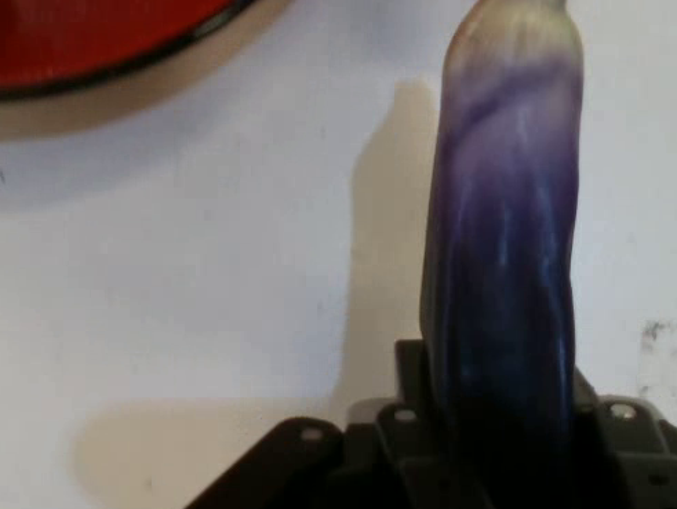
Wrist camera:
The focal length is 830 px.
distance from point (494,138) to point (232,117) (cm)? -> 13.5 cm.
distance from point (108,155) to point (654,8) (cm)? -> 17.6 cm.
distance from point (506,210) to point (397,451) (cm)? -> 4.5 cm.
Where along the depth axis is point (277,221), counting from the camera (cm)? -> 25.8 cm.
